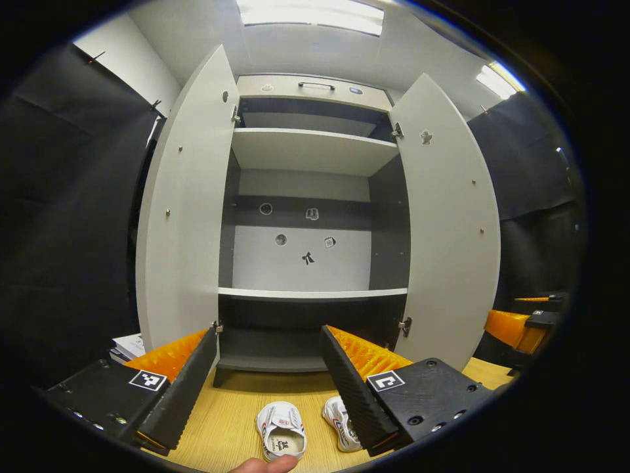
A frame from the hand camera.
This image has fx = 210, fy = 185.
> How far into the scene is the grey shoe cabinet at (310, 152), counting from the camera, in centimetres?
Approx. 54 cm
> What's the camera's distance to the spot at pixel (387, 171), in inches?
Approx. 23 in
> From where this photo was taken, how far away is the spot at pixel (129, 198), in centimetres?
Approx. 59 cm
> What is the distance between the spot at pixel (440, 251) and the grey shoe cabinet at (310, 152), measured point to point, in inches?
Approx. 17 in
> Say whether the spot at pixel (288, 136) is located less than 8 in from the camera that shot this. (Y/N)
N
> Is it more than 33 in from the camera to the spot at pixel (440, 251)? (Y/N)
N
